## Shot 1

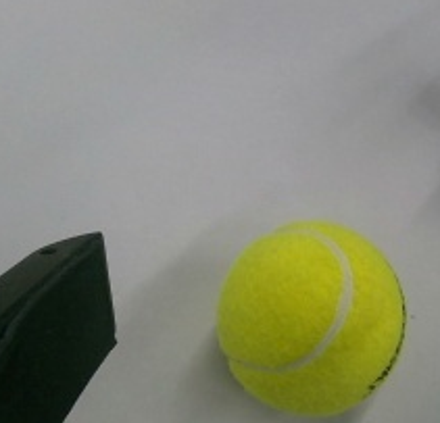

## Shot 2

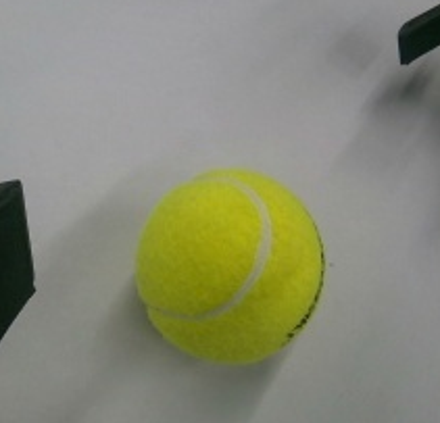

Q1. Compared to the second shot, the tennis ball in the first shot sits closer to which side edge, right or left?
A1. right

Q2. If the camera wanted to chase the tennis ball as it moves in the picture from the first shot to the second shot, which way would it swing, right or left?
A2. left

